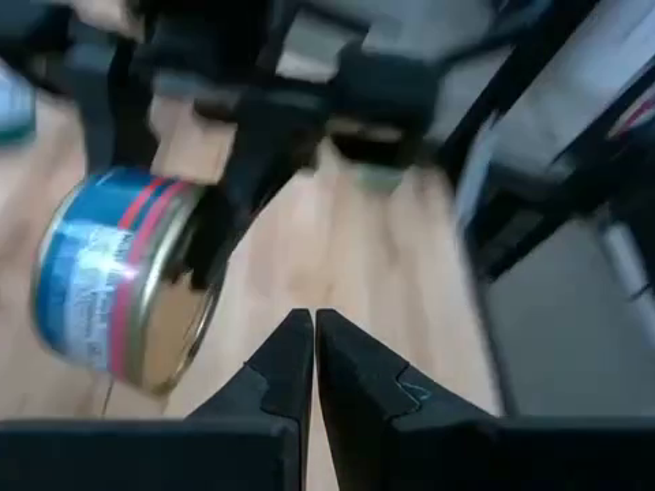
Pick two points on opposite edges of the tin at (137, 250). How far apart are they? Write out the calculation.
Actual size ≈ 7.2 cm
Edge pixels: (91, 367), (166, 177)
Size in the image = √((166 - 91)² + (367 - 177)²) = 204 px
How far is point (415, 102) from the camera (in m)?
0.148
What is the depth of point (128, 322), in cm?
14.1
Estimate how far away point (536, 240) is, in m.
0.742
